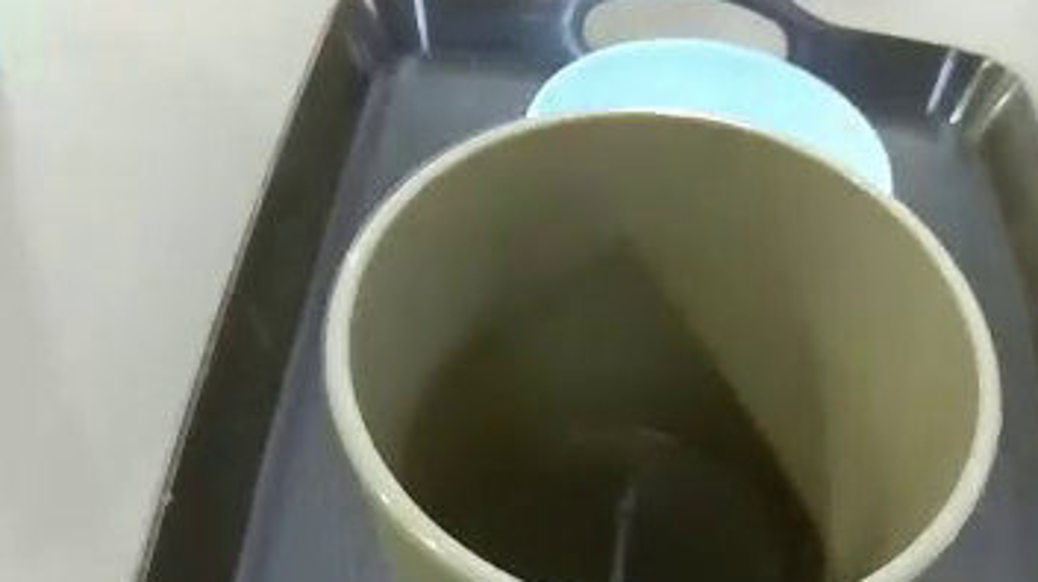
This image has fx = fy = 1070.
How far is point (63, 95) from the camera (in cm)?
40.3
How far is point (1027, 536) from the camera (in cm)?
30.6
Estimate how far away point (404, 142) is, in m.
0.390
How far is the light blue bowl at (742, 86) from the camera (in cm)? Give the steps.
Actual size ≈ 10.1 cm
Opposite edges: (570, 67), (874, 133)
Apparent size = √((874 − 570)² + (133 − 67)²) = 311 px
Depth = focal length × actual size ÷ apparent size = 1070 × 10.1 ÷ 311 = 34.7 cm
